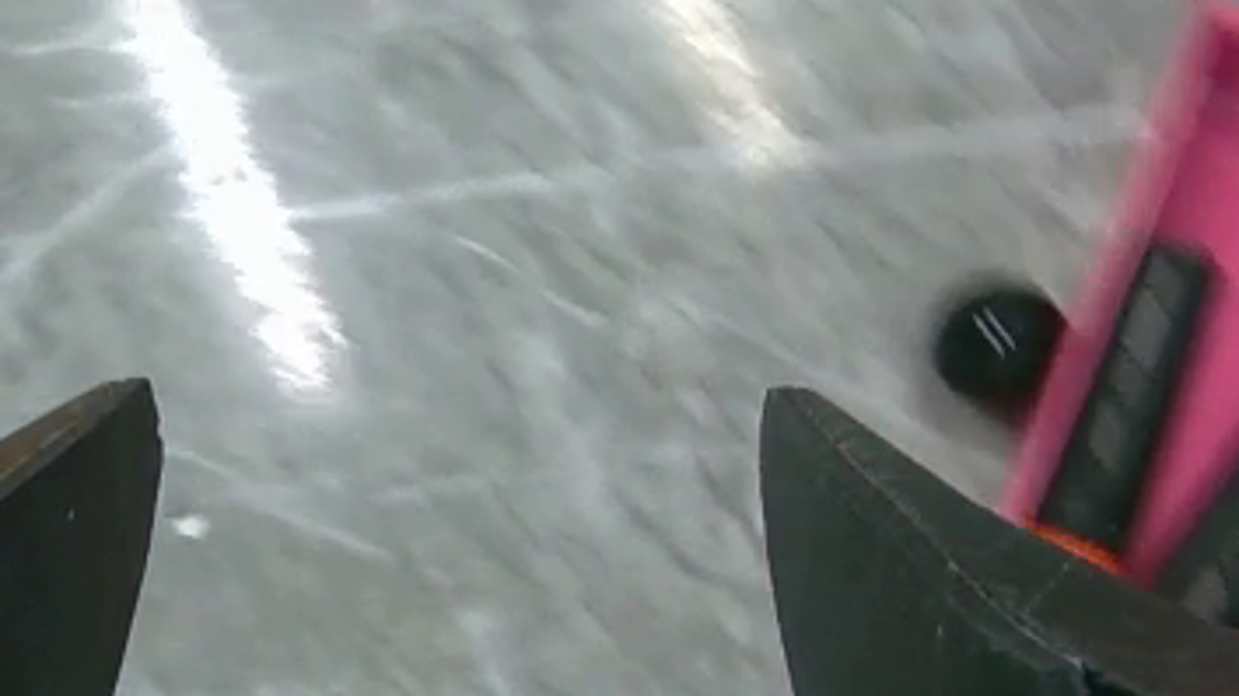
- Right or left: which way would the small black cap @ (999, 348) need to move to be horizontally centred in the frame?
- Left.
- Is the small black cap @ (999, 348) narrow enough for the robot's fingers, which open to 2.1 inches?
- Yes.
